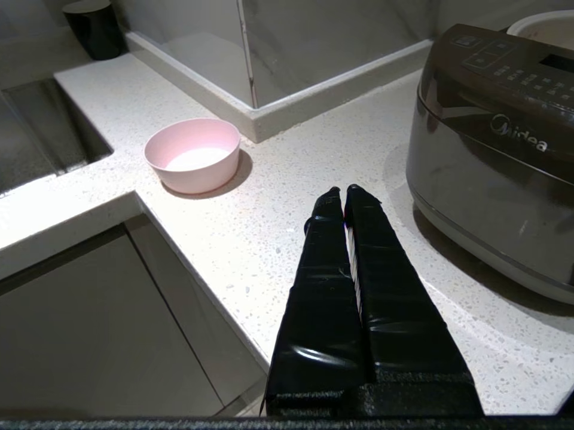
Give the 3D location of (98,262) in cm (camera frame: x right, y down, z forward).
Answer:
(-25.6, 6.5, 54.8)

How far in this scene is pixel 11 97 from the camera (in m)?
0.80

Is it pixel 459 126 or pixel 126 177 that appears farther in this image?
pixel 126 177

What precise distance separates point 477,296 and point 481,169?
13.4cm

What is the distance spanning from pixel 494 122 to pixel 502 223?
8.1 cm

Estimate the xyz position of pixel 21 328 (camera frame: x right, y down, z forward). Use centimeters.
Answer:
(-34.7, 14.9, 53.1)

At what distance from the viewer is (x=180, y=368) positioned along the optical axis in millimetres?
794

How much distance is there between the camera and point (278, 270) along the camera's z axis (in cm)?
39.3

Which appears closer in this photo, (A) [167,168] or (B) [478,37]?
(B) [478,37]

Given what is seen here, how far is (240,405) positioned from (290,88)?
2.826ft

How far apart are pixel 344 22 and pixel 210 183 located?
1.052ft

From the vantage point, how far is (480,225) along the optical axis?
1.005ft

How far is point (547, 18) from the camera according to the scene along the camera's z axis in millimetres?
403

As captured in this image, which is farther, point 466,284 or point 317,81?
point 317,81

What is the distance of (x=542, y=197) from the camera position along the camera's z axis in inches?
9.94

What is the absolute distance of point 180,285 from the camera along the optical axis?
0.67 metres

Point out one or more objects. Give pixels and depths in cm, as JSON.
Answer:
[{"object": "counter", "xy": [232, 239], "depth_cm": 43.3}]

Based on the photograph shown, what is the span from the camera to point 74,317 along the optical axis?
1.880 ft
